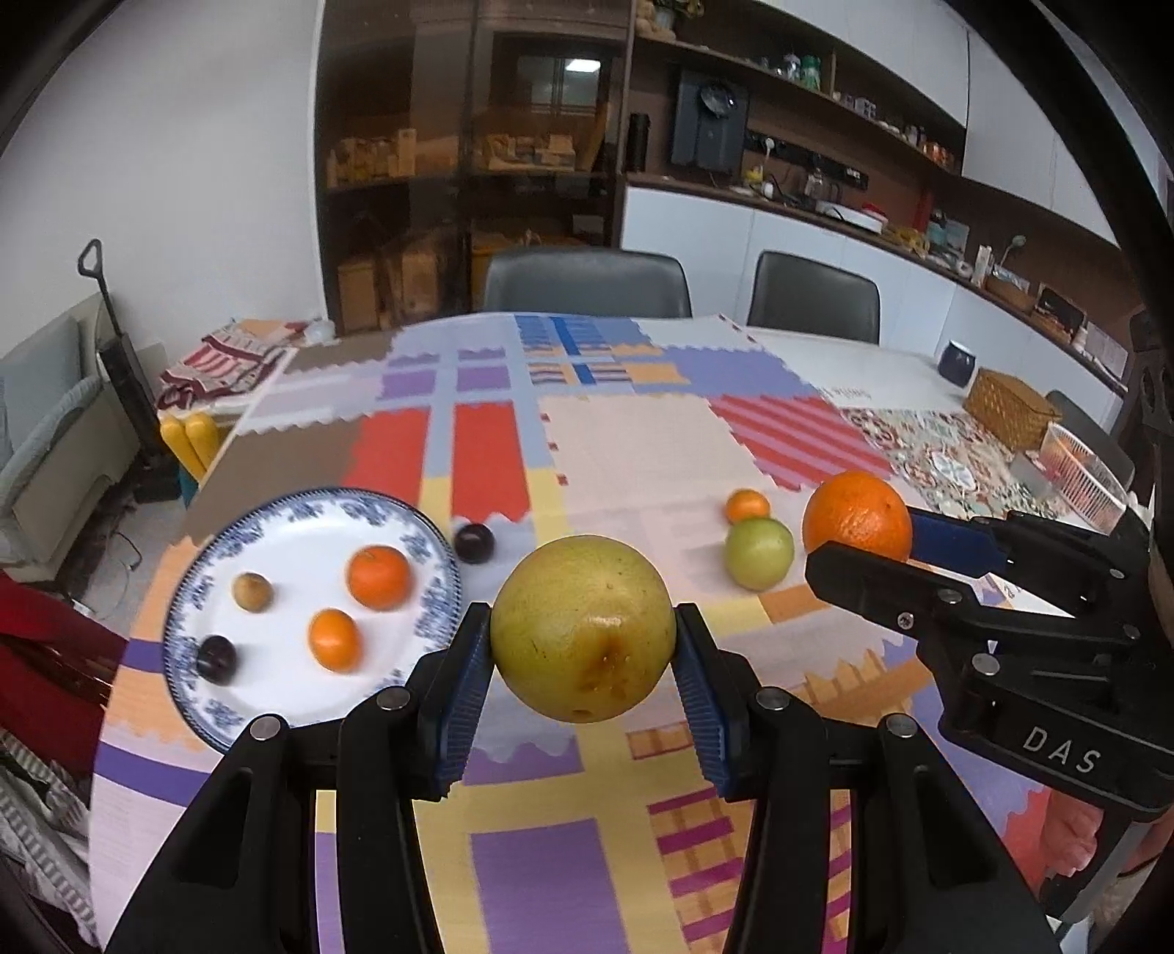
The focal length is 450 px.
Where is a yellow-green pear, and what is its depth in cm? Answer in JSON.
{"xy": [582, 629], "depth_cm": 9.3}
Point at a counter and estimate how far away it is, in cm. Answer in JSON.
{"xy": [734, 199], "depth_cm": 101.1}
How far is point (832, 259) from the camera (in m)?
1.161
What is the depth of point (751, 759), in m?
0.070
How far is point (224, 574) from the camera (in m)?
0.246
